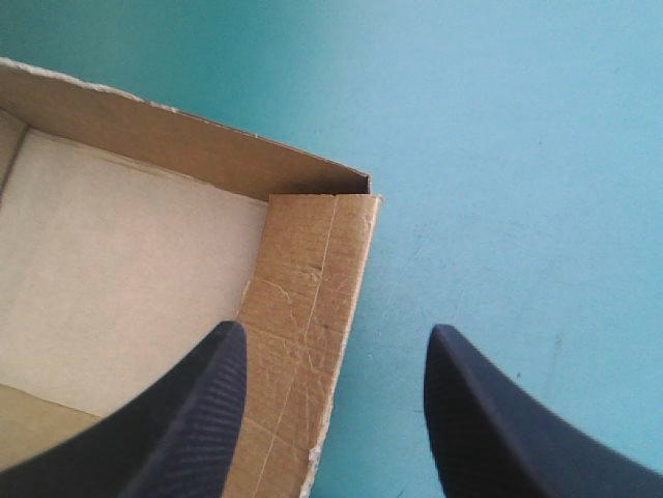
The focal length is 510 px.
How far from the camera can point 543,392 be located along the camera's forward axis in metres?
0.35

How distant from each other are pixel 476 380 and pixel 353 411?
0.28 m

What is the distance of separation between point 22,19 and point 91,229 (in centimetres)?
18.1

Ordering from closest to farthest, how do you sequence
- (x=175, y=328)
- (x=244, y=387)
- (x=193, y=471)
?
(x=193, y=471), (x=244, y=387), (x=175, y=328)

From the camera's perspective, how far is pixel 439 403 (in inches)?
4.21

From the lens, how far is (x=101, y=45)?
39.6 centimetres

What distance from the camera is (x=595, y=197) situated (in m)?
0.38

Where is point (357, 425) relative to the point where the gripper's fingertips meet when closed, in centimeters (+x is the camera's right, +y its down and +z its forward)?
(1.7, 10.4, 22.6)

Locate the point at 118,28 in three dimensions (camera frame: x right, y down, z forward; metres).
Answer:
(-0.163, -0.151, 0.398)

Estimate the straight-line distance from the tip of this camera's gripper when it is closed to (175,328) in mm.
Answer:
253

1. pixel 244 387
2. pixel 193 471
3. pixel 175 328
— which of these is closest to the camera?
pixel 193 471

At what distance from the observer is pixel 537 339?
0.36 metres

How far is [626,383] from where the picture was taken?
35.4 centimetres

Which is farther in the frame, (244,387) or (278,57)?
(278,57)

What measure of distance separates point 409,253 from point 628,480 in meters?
0.31

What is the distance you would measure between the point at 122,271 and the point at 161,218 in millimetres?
44

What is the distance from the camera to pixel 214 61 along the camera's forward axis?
39.5cm

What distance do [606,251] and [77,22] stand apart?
432 mm

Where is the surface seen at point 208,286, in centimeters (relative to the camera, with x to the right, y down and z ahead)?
(-8.4, 4.3, 35.5)

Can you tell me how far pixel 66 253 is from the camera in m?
0.36

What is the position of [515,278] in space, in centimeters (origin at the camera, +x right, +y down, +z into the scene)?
(13.2, 3.8, 36.7)

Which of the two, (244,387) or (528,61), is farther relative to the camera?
(528,61)

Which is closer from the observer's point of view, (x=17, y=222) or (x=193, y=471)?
(x=193, y=471)

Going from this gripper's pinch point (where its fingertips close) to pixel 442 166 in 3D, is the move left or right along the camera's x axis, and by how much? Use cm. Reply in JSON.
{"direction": "right", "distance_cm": 8.3}

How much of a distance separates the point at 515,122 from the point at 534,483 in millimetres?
364

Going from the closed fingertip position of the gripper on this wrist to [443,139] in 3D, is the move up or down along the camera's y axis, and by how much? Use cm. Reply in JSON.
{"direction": "up", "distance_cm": 9.7}

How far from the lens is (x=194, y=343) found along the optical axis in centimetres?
34.8
